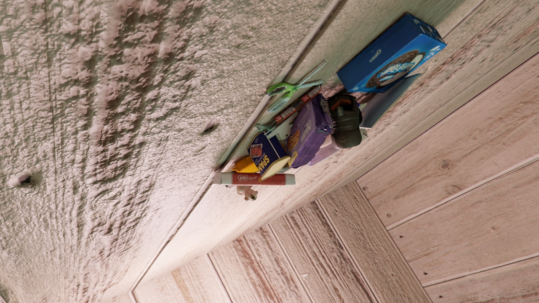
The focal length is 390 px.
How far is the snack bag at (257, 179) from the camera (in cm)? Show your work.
Opposite edges: (213, 178), (295, 179)
Real size: about 23.4 cm
Apparent size = sqrt((295 - 213)^2 + (179 - 178)^2) = 82 px
Distance from the camera = focal length * real size / apparent size = 390 * 23.4 / 82 = 111.3 cm
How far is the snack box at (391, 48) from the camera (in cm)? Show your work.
Opposite edges: (348, 91), (431, 25)
Real size: about 25.1 cm
Apparent size = sqrt((431 - 348)^2 + (91 - 25)^2) = 106 px
Distance from the camera = focal length * real size / apparent size = 390 * 25.1 / 106 = 92.3 cm
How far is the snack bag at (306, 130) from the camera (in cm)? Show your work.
Opposite edges: (328, 107), (288, 165)
Real size: about 17.4 cm
Apparent size = sqrt((328 - 288)^2 + (165 - 107)^2) = 70 px
Distance from the camera = focal length * real size / apparent size = 390 * 17.4 / 70 = 96.9 cm
